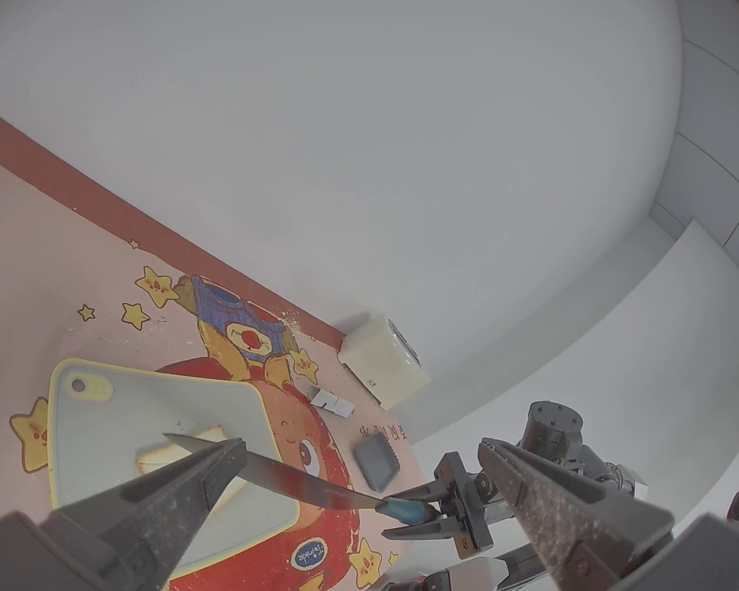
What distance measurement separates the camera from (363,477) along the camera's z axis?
393mm

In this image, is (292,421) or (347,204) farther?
(347,204)

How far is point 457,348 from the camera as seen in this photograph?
3.951 ft

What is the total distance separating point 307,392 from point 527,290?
43.45 inches

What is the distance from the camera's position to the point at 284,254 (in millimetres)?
510

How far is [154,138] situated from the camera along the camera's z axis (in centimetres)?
26.4

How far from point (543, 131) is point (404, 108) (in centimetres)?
41.5

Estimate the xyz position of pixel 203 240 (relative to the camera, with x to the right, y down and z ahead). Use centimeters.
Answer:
(-30.4, -10.8, 40.8)

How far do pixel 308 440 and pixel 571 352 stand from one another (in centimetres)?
134.6

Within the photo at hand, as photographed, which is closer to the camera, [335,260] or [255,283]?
[255,283]

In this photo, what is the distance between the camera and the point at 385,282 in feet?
2.273

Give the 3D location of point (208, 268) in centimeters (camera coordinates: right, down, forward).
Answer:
(-28.7, -5.5, 40.5)

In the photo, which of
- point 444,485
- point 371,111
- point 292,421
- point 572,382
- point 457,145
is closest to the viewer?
point 444,485

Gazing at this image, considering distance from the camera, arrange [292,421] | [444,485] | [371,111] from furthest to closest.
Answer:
[371,111] → [292,421] → [444,485]

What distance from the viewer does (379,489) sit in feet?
1.288

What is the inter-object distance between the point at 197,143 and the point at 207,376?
341 mm

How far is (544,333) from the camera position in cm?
120.6

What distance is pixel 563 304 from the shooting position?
4.052 feet

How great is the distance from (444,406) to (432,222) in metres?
1.064

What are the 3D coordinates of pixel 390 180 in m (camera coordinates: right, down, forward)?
(0.043, -0.234, 0.493)

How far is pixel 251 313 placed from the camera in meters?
0.436

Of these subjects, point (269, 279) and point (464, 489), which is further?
point (269, 279)

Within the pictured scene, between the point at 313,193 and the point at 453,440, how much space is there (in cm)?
128.9
